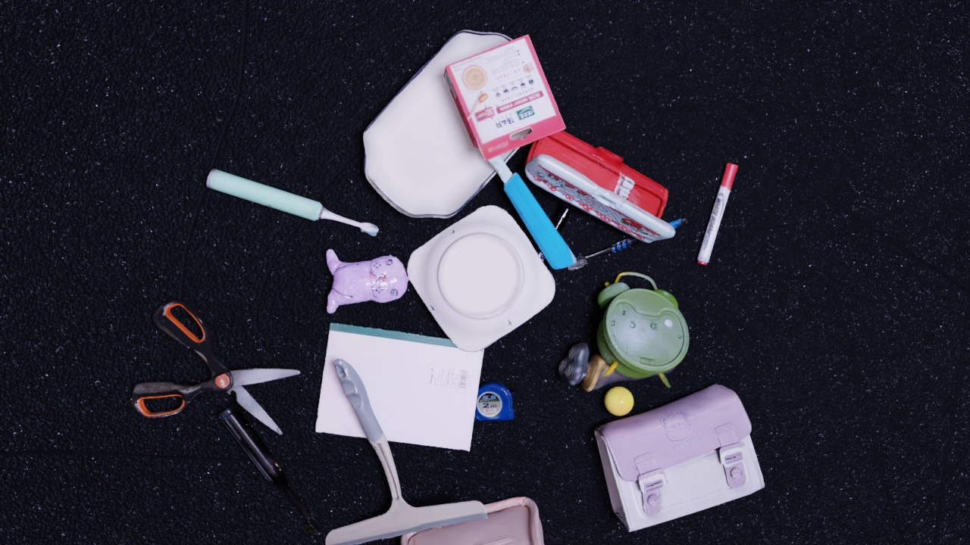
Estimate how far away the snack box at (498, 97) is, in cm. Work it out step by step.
Opposite edges: (485, 51), (523, 146)
Physical span across the line of sight ≈ 12.8 cm
Span in pixels = sqrt((523 - 485)^2 + (146 - 51)^2) = 102 px
Focal length ≈ 700 px
Distance = focal length * physical span / span in pixels = 700 * 12.8 / 102 = 87.8 cm
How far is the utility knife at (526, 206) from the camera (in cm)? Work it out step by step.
Opposite edges: (493, 157), (567, 267)
Physical span across the line of sight ≈ 17.4 cm
Span in pixels = sqrt((567 - 493)^2 + (267 - 157)^2) = 133 px
Distance = focal length * physical span / span in pixels = 700 * 17.4 / 133 = 91.6 cm
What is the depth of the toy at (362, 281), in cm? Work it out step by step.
Opposite edges: (332, 280), (408, 280)
Physical span across the line of sight ≈ 9.9 cm
Span in pixels = 408 - 332 = 76 px
Distance = focal length * physical span / span in pixels = 700 * 9.9 / 76 = 91.2 cm
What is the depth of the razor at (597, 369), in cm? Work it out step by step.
Opposite edges: (576, 343), (632, 380)
Physical span across the line of sight ≈ 9.3 cm
Span in pixels = sqrt((632 - 576)^2 + (380 - 343)^2) = 67 px
Distance = focal length * physical span / span in pixels = 700 * 9.3 / 67 = 97.2 cm
